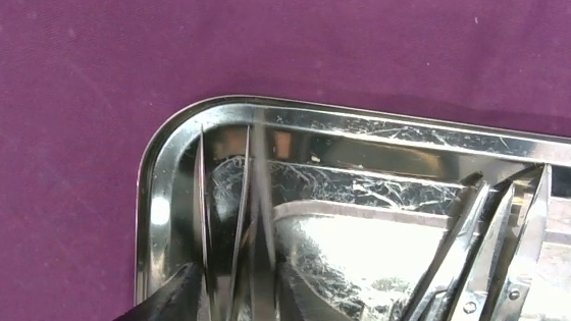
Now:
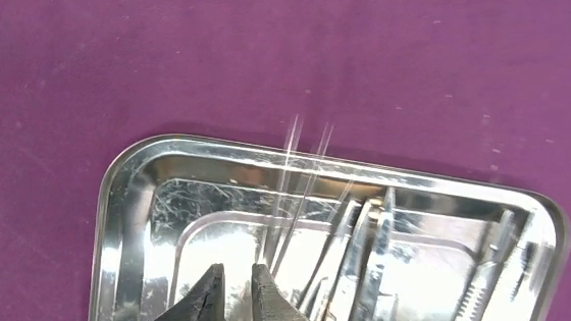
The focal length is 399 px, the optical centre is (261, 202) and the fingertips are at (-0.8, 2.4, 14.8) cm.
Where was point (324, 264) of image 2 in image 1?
[440, 273]
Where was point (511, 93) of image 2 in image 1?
out of view
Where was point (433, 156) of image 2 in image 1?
out of view
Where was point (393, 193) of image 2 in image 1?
[549, 173]
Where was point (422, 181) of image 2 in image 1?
out of view
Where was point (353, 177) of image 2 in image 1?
[490, 152]
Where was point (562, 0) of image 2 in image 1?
out of view
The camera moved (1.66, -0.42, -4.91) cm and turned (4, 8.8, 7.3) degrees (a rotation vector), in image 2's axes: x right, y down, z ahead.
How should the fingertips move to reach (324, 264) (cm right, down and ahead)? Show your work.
Match in image 1: (440, 273)
Lens distortion: small
With the camera's turn undone = (440, 273) rotated by (-4, -8.8, -7.3) degrees = (381, 279)
Shift in x = 381 - 324 = 57 px
Pixels from centre = 381 - 261 = 120 px
Depth = (focal length × move right - pixels from centre × move ahead) / shift = (399 × 1.66 - 120 × (-4.91)) / 57 = (662.34 - (-589.2)) / 57 = 1251.54 / 57 = 22.0 cm
Right of the camera = (x - centre x) × depth / focal length = (324 - 261) × 22.0 / 399 = 3.5 cm
Down from the camera = (y - centre y) × depth / focal length = (264 - 202) × 22.0 / 399 = 3.4 cm
Offset = (right, down, depth) - fingertips = (3.5, 3.4, 22.0) - (-0.8, 2.4, 14.8) = (4.3, 1.0, 7.2) cm
Between the fingers? no
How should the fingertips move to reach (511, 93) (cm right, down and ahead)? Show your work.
Match in image 1: out of view, so can't triangulate
Depth ≈ 20.5 cm
Right of the camera ≈ 13.0 cm
Down from the camera ≈ -5.7 cm
Offset = (right, down, depth) - fingertips = (13.0, -5.7, 20.5) - (-0.8, 2.4, 14.8) = (13.8, -8.1, 5.7) cm
Between the fingers? no
